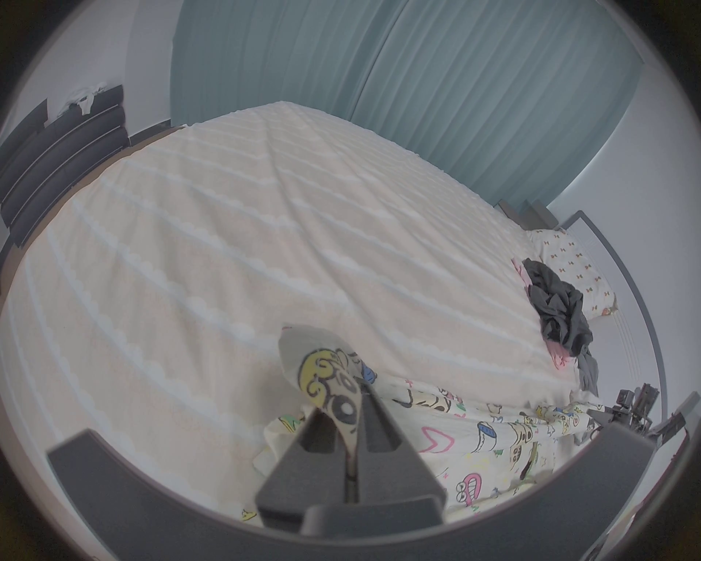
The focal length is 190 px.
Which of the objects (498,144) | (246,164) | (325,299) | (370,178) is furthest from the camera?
(498,144)

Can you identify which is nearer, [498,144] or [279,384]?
[279,384]

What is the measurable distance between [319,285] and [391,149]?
79.5 centimetres

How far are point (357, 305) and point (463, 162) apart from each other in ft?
4.719

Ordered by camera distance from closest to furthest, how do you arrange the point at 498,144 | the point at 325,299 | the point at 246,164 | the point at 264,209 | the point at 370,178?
the point at 325,299 → the point at 264,209 → the point at 246,164 → the point at 370,178 → the point at 498,144

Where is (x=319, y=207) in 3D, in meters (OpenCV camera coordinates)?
(-0.051, -0.122, 0.304)

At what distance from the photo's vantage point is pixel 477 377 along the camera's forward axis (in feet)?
0.759

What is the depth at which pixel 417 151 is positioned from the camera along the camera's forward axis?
108.7 cm

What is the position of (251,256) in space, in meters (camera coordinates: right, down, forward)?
(-0.117, -0.028, 0.208)

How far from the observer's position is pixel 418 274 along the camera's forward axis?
30.2cm

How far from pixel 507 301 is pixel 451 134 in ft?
3.868

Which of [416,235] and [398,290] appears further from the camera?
[416,235]

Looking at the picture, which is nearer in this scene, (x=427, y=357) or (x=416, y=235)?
(x=427, y=357)

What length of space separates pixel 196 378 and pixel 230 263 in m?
0.126

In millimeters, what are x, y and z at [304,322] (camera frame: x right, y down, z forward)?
(-46, 43, 188)

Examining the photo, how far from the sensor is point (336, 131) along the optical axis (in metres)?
0.610

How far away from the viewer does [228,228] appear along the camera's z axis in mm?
216

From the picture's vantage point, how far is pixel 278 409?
0.454 ft

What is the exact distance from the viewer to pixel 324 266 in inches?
9.07

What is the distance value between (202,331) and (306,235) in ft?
0.558

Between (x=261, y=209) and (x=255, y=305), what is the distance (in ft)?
0.494

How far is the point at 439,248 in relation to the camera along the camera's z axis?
1.235ft

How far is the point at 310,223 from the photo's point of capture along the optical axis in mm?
271
